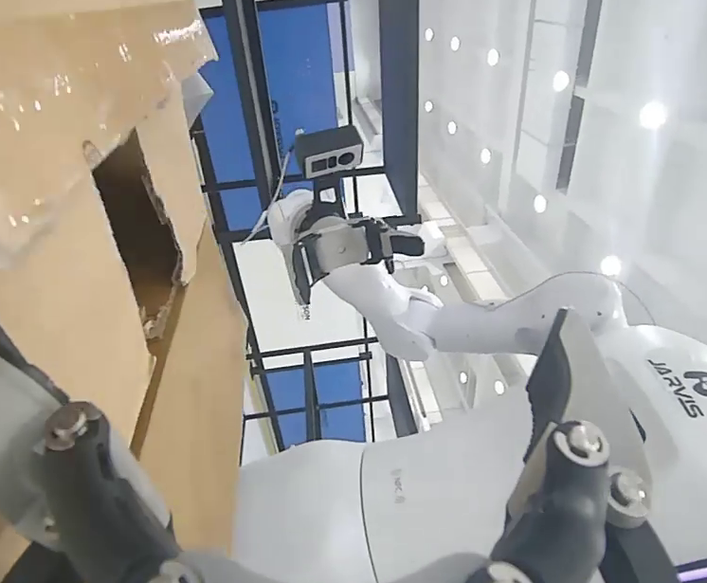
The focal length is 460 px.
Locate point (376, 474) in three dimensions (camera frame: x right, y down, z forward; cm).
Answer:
(2.5, 19.8, 49.1)

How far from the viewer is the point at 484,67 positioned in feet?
21.90

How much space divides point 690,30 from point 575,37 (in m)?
1.21

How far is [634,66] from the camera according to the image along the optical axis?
4.88 metres

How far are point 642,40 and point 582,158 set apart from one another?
1.33 meters

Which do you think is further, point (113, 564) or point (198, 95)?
point (198, 95)

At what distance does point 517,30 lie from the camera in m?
5.87

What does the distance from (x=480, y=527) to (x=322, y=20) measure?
2778mm

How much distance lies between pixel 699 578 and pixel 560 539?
1.340ft

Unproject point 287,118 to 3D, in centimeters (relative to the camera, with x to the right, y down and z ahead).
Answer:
(-40.7, -106.5, 278.6)

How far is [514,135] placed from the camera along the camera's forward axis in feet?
20.88

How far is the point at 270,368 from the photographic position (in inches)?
141.56

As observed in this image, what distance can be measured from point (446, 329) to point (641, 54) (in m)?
5.63

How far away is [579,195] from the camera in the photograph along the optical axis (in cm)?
558.1

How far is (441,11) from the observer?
22.711ft

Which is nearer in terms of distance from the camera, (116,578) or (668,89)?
(116,578)

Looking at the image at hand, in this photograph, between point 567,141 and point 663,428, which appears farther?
point 567,141

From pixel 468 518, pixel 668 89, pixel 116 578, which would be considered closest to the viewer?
pixel 116 578

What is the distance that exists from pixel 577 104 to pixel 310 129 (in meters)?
4.22

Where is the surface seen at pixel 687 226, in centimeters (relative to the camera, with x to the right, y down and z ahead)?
(358.3, -70.1, 486.8)

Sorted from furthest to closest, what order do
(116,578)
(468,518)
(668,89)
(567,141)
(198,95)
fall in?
(567,141) > (668,89) > (468,518) > (198,95) > (116,578)

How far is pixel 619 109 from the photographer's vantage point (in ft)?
16.45

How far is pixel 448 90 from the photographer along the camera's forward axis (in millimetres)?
7221
